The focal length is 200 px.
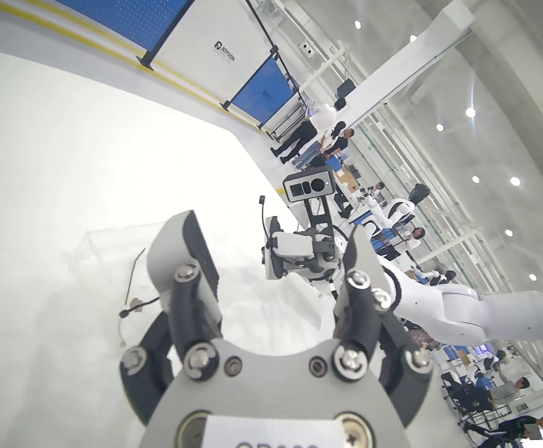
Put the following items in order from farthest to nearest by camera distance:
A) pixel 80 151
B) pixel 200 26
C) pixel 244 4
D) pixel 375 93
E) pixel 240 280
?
pixel 375 93
pixel 244 4
pixel 200 26
pixel 240 280
pixel 80 151

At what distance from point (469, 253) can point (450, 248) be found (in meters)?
0.418

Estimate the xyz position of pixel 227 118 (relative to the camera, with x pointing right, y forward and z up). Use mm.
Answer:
(-767, 3095, 1638)

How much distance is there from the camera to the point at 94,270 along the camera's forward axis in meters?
0.173

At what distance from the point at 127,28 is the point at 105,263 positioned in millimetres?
2157

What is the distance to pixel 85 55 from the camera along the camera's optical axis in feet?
4.215

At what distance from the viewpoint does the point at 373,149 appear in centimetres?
500.5

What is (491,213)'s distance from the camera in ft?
13.779

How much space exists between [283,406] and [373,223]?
9.191 feet

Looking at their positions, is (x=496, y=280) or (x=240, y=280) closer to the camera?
(x=240, y=280)

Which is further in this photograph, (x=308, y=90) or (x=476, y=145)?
(x=308, y=90)

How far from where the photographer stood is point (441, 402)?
295.8cm

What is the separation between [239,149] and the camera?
2.201 feet

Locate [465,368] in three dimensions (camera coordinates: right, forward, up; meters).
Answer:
(4.106, 3.985, -3.151)

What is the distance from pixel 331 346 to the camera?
62 millimetres

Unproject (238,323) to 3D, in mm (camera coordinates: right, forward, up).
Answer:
(-51, 265, -132)

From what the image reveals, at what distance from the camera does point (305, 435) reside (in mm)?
46

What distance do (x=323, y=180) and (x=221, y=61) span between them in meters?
2.958

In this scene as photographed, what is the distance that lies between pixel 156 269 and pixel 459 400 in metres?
5.864

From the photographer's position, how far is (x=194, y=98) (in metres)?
2.499

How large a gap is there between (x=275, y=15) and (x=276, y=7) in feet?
0.520

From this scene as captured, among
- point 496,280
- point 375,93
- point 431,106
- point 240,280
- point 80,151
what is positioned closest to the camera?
point 80,151

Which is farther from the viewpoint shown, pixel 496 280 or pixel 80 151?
pixel 496 280
